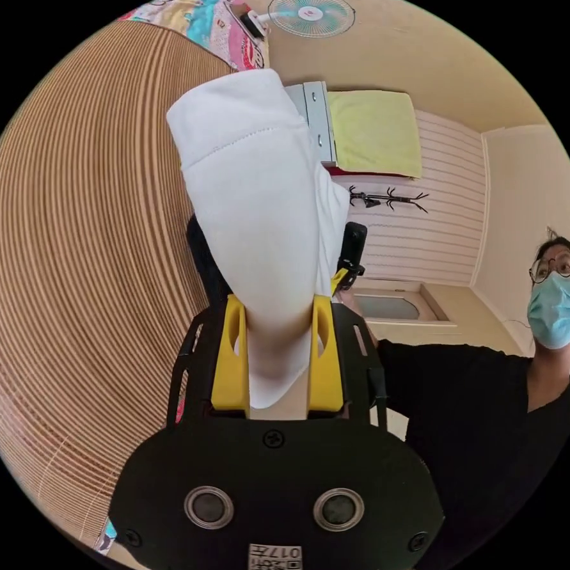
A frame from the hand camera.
What's the front-to-back distance from the surface at x=223, y=367 to the surface at x=196, y=307, relative to the camera? Reply in plain English.
by 24.0 centimeters
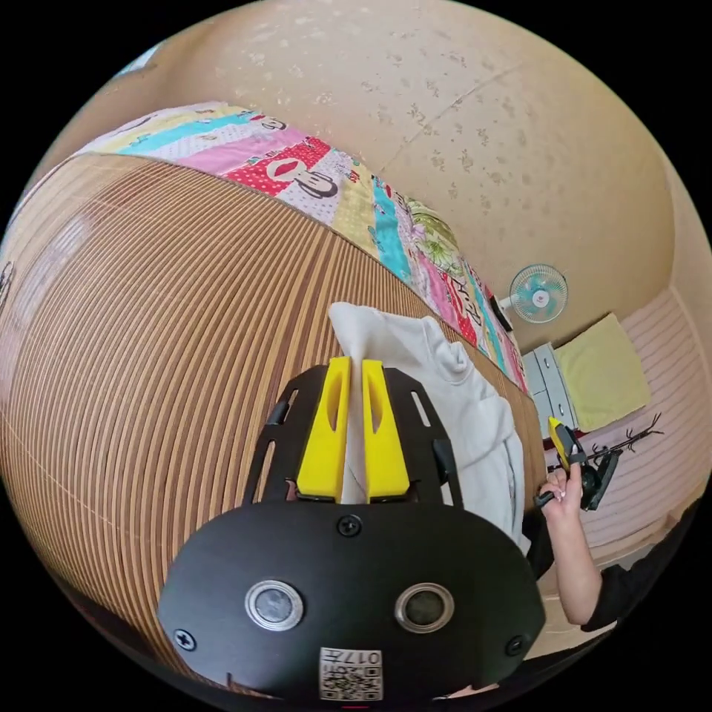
What's the front-to-back distance from the surface at x=414, y=468 to the surface at x=346, y=178, relative to the camera? Reply in plain English.
by 49.3 centimeters
